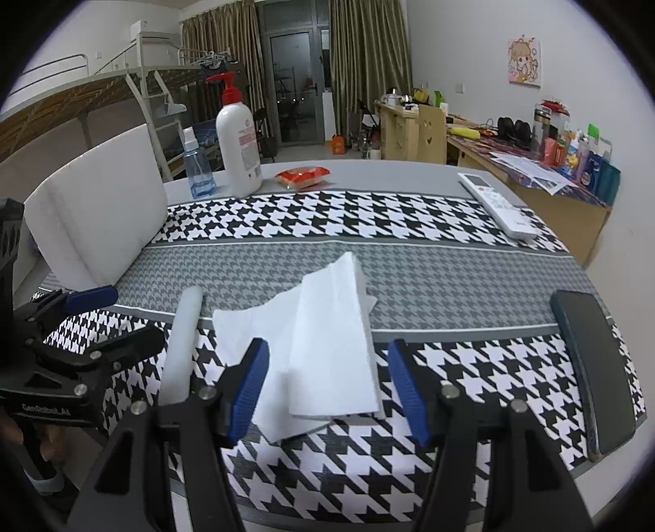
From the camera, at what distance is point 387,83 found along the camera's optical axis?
8.595ft

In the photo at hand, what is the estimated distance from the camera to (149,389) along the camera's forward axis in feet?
0.439

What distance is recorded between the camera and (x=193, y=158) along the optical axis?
336 millimetres

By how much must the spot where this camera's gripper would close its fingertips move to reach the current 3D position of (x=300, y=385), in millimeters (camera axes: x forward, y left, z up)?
(2, 16, -23)

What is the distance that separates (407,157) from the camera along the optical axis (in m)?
1.508

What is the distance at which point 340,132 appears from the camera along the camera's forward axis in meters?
3.162

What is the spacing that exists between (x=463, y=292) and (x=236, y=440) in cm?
19.0

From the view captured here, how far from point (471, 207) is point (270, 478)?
36.5 centimetres

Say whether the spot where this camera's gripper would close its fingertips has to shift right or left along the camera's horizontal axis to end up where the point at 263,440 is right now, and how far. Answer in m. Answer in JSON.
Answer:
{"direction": "left", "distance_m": 0.037}

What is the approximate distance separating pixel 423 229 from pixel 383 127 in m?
2.571

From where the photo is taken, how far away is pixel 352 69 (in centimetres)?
250.0

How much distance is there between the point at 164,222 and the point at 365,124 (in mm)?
2920

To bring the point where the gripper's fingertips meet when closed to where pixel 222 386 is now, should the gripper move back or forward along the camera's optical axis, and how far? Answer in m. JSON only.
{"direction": "back", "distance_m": 0.050}

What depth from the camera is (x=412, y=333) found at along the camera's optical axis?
0.532 ft

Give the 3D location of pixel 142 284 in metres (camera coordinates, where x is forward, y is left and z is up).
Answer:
(0.220, 0.203, -0.006)

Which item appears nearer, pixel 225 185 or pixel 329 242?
pixel 329 242

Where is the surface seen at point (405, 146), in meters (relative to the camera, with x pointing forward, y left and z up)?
(1.490, -0.535, 0.905)

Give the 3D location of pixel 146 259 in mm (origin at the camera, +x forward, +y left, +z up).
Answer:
(256, 228, 25)

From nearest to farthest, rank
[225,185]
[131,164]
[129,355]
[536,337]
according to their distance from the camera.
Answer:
[129,355]
[536,337]
[131,164]
[225,185]

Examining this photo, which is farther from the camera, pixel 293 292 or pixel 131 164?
pixel 131 164

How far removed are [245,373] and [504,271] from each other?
0.775 feet

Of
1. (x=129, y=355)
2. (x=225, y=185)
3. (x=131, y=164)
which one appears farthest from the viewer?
(x=225, y=185)

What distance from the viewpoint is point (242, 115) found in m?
0.283

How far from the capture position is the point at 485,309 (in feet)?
0.559

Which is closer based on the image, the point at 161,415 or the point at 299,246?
the point at 161,415

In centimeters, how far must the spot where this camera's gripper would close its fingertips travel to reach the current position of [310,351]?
1.8

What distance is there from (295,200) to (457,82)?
2.176 meters
